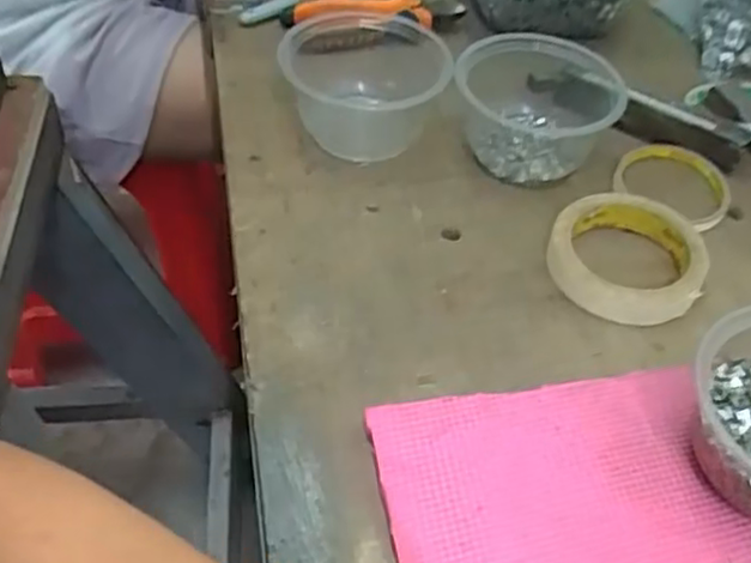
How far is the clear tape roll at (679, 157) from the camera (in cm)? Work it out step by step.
Endpoints: (620, 158), (728, 210)
Real size ≈ 8.8 cm
Apparent size = √((728 − 620)² + (210 − 158)²) = 120 px
Focal length ≈ 790 px
Depth = focal length × real size / apparent size = 790 × 8.8 / 120 = 57.9 cm
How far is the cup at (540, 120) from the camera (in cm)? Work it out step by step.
Endpoints: (462, 106), (626, 106)
Real size ≈ 11.8 cm
Apparent size = 626 − 462 = 164 px
Depth = focal length × real size / apparent size = 790 × 11.8 / 164 = 56.8 cm
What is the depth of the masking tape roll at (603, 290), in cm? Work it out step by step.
Endpoints: (546, 258), (710, 259)
Real size ≈ 10.5 cm
Apparent size = √((710 − 546)² + (259 − 258)²) = 164 px
Depth = focal length × real size / apparent size = 790 × 10.5 / 164 = 50.6 cm
